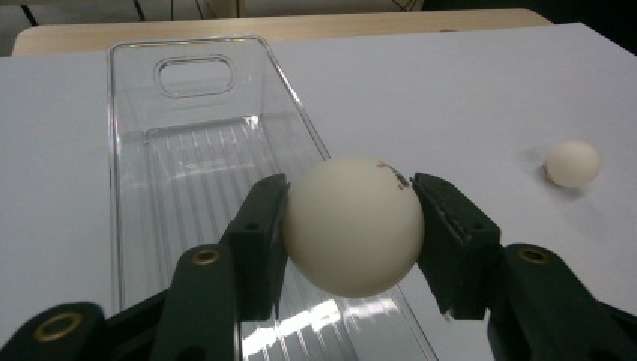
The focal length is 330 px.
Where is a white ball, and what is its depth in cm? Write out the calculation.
Position in the image: (574, 160)
Edges: (573, 142), (573, 185)
Span in the image = 185 - 142 = 43 px
Actual span ≈ 3.6 cm
Distance from the camera = focal length × actual span / span in the image = 330 × 3.6 / 43 = 27.6 cm
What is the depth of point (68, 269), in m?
0.184
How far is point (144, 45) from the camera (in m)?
0.205
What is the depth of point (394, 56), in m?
0.380
